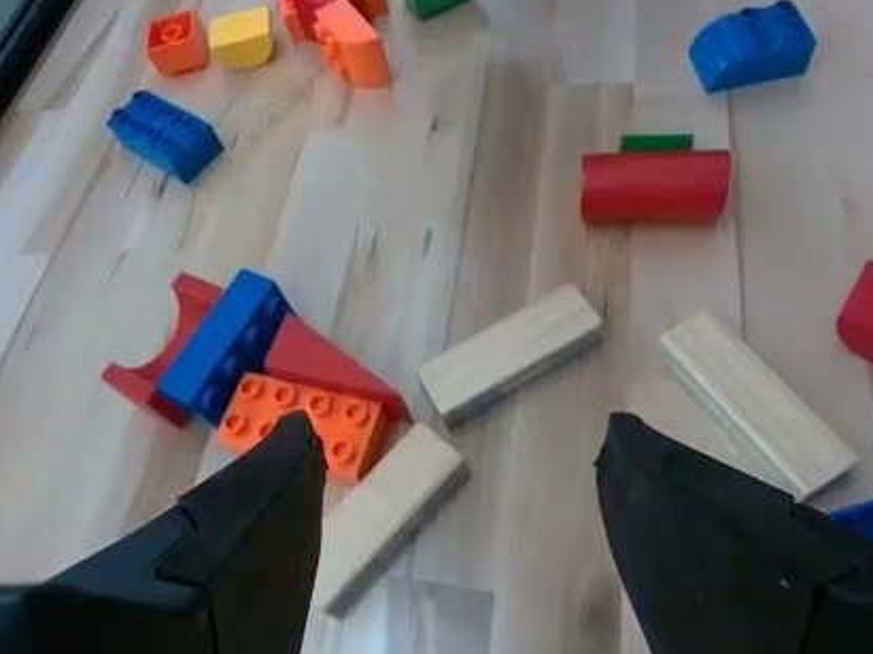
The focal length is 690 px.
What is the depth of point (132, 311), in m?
0.353
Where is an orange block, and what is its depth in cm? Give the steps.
Position in the image: (349, 37)
Endpoints: (332, 2), (370, 85)
Span in pixels = √((370 - 332)² + (85 - 2)²) = 91 px
Physical span ≈ 5.2 cm
Depth = focal length × physical span / span in pixels = 690 × 5.2 / 91 = 39.4 cm
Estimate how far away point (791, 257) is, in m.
0.290
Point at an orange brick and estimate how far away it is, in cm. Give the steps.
Position in the image: (179, 47)
Endpoints: (146, 52), (203, 36)
Span in pixels = √((203 - 146)² + (52 - 36)²) = 59 px
Physical span ≈ 3.7 cm
Depth = focal length × physical span / span in pixels = 690 × 3.7 / 59 = 43.3 cm
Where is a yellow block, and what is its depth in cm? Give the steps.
Position in the image: (241, 30)
Endpoints: (211, 41), (272, 35)
Span in pixels = √((272 - 211)² + (41 - 35)²) = 61 px
Physical span ≈ 3.9 cm
Depth = focal length × physical span / span in pixels = 690 × 3.9 / 61 = 44.1 cm
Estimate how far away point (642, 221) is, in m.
0.314
